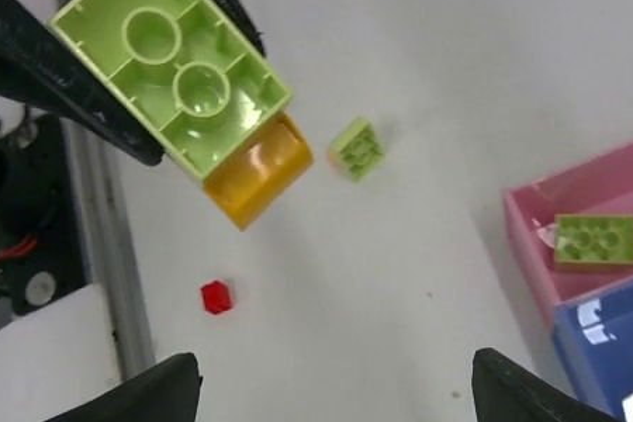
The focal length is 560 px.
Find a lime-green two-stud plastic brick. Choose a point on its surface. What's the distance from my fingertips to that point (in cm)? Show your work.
Where the fingertips would meet: pixel (335, 364), depth ~ 14.9 cm
Lime-green two-stud plastic brick: pixel (144, 27), depth ~ 13.3 cm
Ahead = object depth - fingertip depth = 13.3 - 14.9 = -1.6 cm
Right of the fingertips ~ -4.6 cm
Down from the fingertips ~ -8.3 cm
Straight-line distance = sqrt(ahead**2 + right**2 + down**2) = sqrt((-1.6)**2 + (-4.6)**2 + (-8.3)**2) = 9.6 cm
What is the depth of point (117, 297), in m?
0.461
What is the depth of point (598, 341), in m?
0.343
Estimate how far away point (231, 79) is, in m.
0.140
